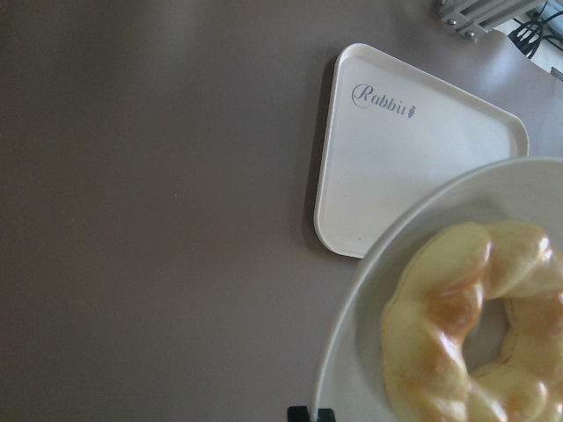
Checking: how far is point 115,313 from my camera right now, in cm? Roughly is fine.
32 cm
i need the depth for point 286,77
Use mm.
399 mm
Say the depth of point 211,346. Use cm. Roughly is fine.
35 cm
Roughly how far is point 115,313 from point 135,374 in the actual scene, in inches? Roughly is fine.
2 in
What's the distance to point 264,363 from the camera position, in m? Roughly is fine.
0.37 m
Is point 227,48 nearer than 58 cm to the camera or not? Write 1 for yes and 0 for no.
1
